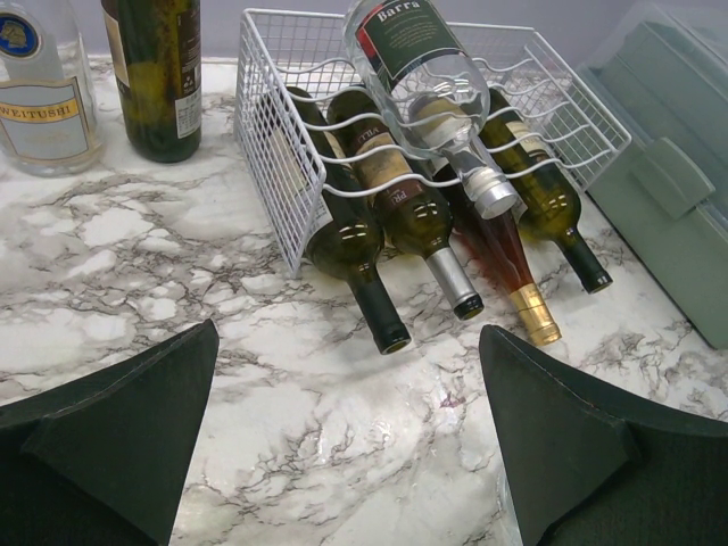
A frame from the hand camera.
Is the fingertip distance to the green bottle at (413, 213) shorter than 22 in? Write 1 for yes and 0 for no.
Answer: 1
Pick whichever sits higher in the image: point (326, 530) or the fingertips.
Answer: the fingertips
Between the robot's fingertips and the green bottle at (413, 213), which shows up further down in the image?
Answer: the robot's fingertips
